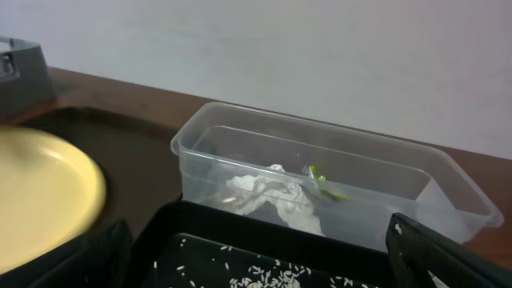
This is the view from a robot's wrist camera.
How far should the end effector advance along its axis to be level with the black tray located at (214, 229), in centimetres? 14.0 cm
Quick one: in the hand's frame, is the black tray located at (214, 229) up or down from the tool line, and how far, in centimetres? down by 12.6 cm
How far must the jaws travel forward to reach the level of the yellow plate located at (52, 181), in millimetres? 196 mm
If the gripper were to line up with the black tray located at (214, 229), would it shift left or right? left
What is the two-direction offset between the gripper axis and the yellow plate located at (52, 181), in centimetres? left by 25.1 cm and down by 10.4 cm
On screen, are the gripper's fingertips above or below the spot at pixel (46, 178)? below
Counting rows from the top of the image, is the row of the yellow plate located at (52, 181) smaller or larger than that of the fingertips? smaller
